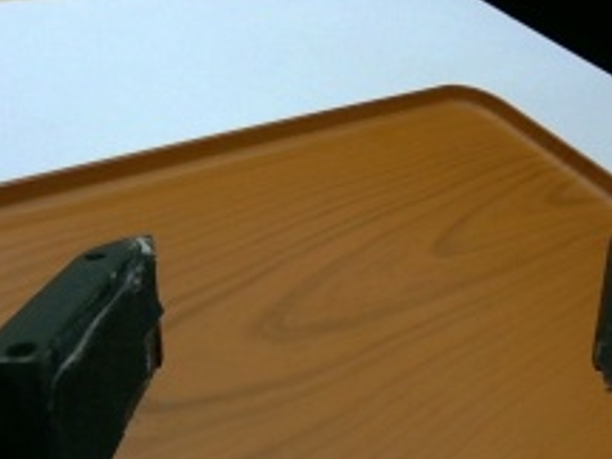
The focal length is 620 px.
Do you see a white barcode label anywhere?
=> No
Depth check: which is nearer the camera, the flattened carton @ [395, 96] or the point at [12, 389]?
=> No flattened carton in view
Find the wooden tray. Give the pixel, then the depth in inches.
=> [364, 301], 11.1 inches
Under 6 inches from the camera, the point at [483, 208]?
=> No
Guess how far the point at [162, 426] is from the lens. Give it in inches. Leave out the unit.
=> 8.7
